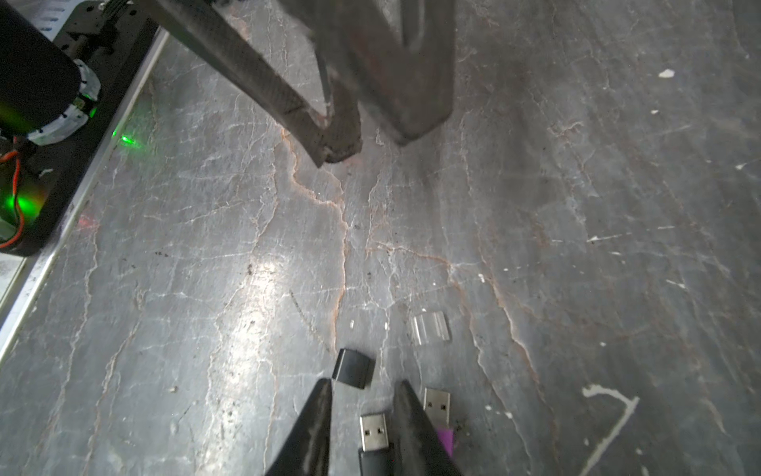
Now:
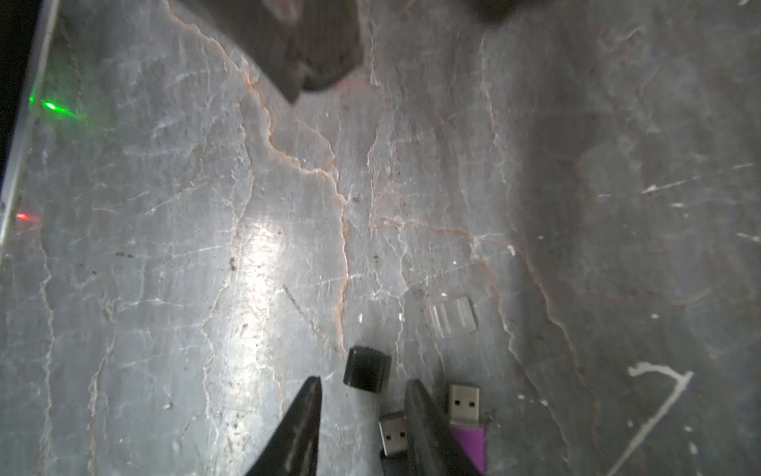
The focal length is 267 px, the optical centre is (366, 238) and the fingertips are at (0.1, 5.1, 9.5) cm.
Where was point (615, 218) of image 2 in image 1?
[566, 259]
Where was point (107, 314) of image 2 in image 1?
[136, 302]
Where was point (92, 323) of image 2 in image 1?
[122, 309]
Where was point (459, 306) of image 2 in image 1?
[436, 318]
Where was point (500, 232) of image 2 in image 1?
[472, 262]
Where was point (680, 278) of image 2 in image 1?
[622, 313]
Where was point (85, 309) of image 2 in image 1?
[119, 296]
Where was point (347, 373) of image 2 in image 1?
[335, 372]
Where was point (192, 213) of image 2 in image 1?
[223, 226]
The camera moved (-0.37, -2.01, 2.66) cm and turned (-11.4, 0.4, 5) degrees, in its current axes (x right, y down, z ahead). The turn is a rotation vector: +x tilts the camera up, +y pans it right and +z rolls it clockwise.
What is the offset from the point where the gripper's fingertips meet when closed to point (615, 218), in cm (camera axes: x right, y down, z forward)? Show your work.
Same point in image 1: (566, 259)
Lens distortion: small
With the camera's turn undone = (566, 259) rotated by (11.4, -0.4, -5) degrees = (564, 188)
Disparity in x = 564 - 615 = -51 px
Pixels from centre = 564 - 366 = 198 px
Depth = (focal length × move right - pixels from centre × move ahead) / disparity = (267 × (-0.37) - 198 × 2.66) / (-51) = (-98.79 - 526.68) / (-51) = -625.47 / (-51) = 12.3 cm
Right of the camera = (x - centre x) × depth / focal length = (615 - 366) × 12.3 / 267 = 11.5 cm
Down from the camera = (y - centre y) × depth / focal length = (218 - 238) × 12.3 / 267 = -0.9 cm
From the fingertips = (right, down, depth) - fingertips = (11.5, -0.9, 12.3) - (0.1, 5.1, 9.5) = (11.4, -6.0, 2.8) cm
Between the fingers? no
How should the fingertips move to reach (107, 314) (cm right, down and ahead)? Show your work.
Same point in image 1: (136, 302)
Lens distortion: small
With the camera's turn undone = (136, 302) rotated by (11.4, -0.4, -5) degrees = (145, 267)
Disparity in y = 267 - 314 = -47 px
Pixels from centre = 267 - 238 = 29 px
Depth = (focal length × move down - pixels from centre × move ahead) / disparity = (267 × (-2.01) - 29 × 2.66) / (-47) = (-536.67 - 77.14) / (-47) = -613.81 / (-47) = 13.1 cm
Right of the camera ≈ -12.8 cm
Down from the camera ≈ 3.5 cm
From the fingertips = (right, down, depth) - fingertips = (-12.8, 3.5, 13.1) - (0.1, 5.1, 9.5) = (-12.9, -1.6, 3.6) cm
Between the fingers? no
